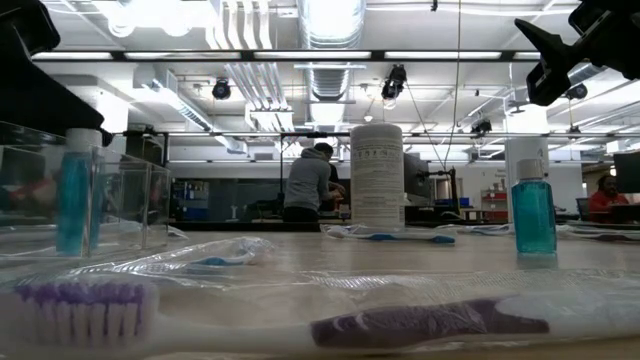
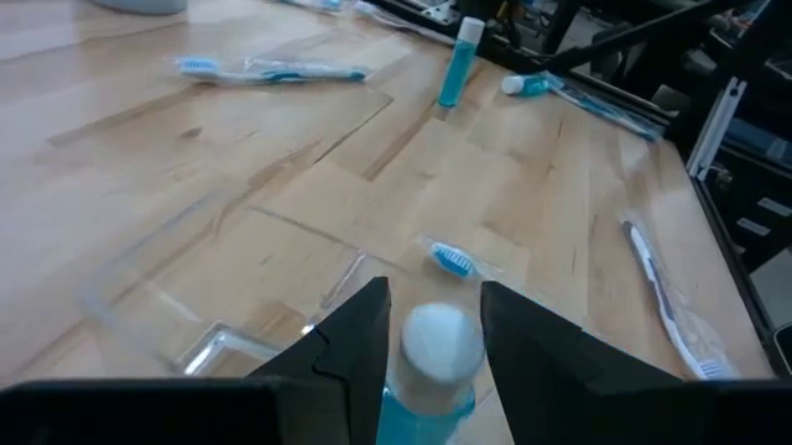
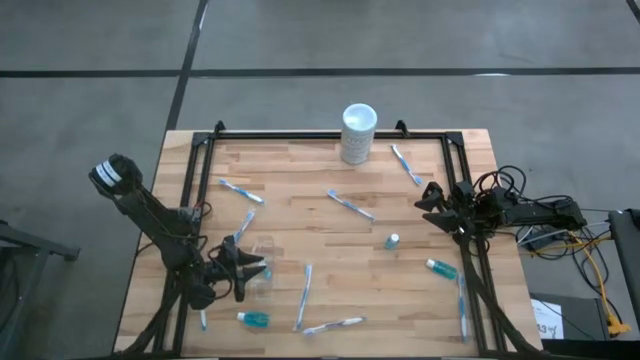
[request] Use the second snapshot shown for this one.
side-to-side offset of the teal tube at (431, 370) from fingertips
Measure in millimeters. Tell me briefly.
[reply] Roughly 2 millimeters left.
